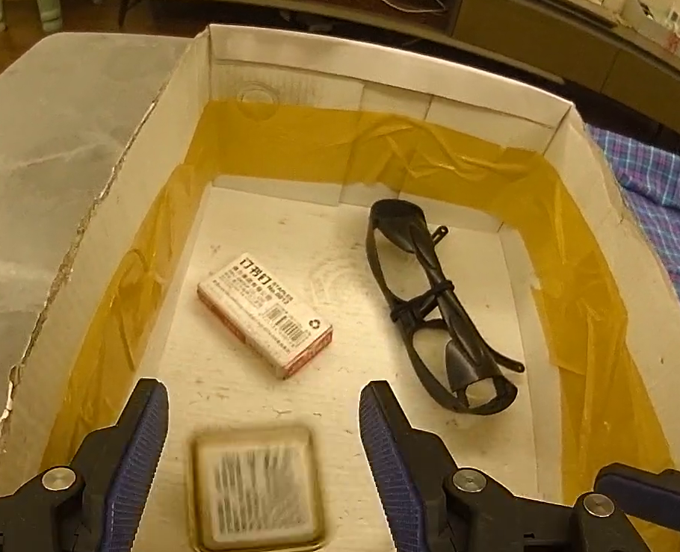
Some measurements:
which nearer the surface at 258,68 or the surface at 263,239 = surface at 258,68
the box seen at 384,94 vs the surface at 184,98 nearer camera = surface at 184,98
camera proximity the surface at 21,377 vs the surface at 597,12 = surface at 21,377
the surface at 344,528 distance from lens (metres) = 0.19
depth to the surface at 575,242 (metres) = 0.24
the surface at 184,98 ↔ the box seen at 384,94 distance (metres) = 0.11
